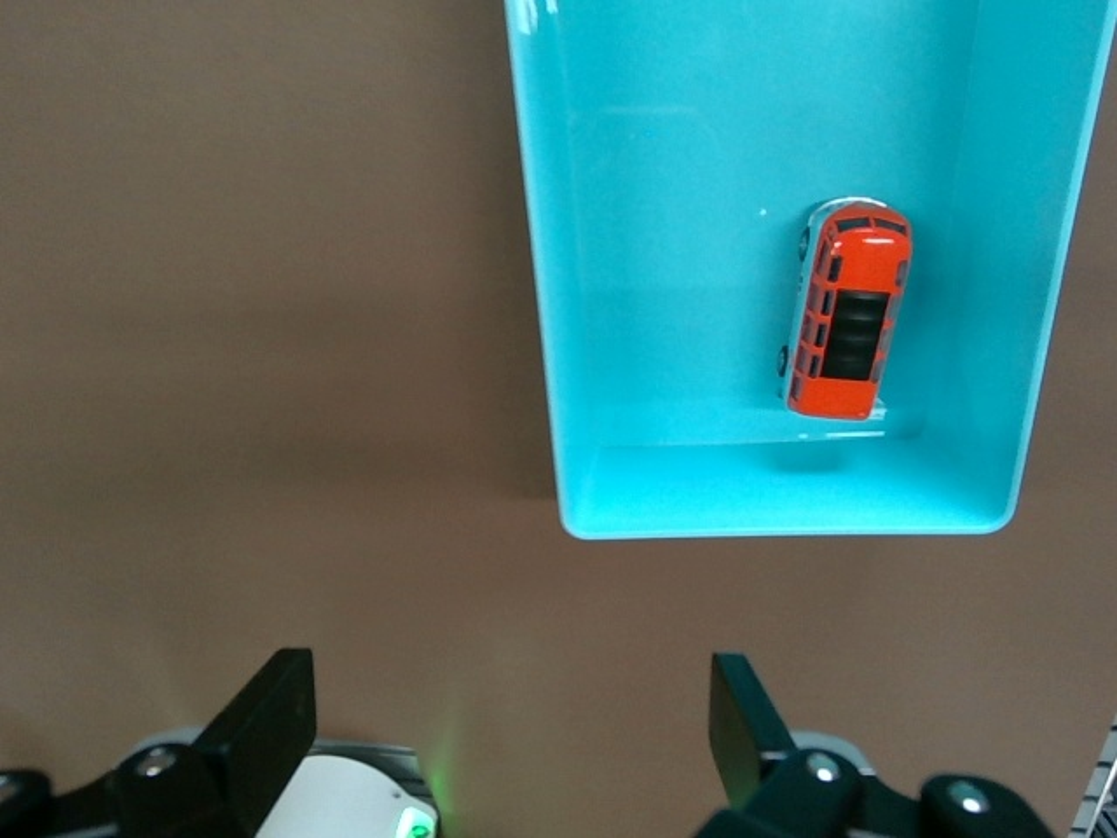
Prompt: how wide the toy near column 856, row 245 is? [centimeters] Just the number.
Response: 5.2

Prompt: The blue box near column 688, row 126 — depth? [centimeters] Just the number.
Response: 38.5

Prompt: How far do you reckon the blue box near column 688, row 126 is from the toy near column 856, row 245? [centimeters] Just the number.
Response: 11.6

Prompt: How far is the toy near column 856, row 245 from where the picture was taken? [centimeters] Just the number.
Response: 35.4

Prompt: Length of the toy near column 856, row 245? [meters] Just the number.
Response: 0.123

